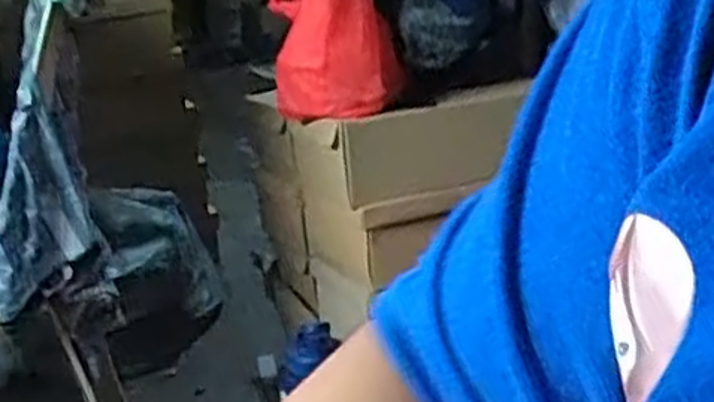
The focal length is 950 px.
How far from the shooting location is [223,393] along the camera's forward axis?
5.024 feet

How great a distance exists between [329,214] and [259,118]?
176 mm

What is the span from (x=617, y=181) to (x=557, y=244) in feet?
0.11

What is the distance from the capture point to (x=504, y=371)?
27.4 cm

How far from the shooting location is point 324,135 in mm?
1102

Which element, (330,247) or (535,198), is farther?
(330,247)

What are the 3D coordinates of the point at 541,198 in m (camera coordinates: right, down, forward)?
(0.050, -0.001, 0.256)

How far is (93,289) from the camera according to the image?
1054 mm

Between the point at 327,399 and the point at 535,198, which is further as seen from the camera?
the point at 327,399

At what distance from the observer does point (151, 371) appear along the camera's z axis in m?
1.63

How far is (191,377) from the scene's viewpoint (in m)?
1.64

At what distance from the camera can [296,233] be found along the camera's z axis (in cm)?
129.7

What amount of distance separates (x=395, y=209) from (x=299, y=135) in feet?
0.54

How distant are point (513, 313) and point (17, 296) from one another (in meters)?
0.80

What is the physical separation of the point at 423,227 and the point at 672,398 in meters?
0.95

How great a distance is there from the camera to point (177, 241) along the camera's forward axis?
5.640 feet

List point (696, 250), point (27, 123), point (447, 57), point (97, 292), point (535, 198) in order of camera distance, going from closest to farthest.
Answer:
point (696, 250)
point (535, 198)
point (27, 123)
point (97, 292)
point (447, 57)

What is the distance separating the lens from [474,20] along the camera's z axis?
1153 millimetres

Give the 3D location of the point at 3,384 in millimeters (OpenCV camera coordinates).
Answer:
(-583, 303, 1578)

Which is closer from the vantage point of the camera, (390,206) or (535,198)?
(535,198)

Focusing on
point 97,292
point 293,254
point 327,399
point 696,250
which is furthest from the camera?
point 293,254

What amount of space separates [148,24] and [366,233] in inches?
36.20

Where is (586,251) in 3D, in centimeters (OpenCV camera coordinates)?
(5.7, 1.3, 23.5)
